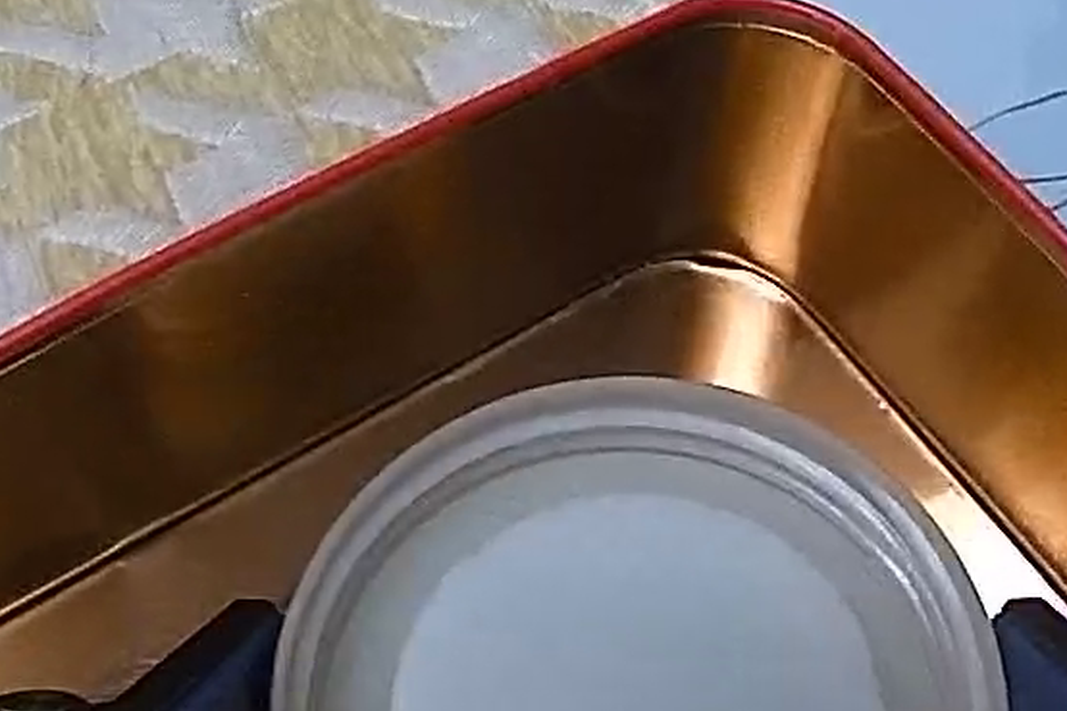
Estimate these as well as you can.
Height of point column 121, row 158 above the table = 0.0cm
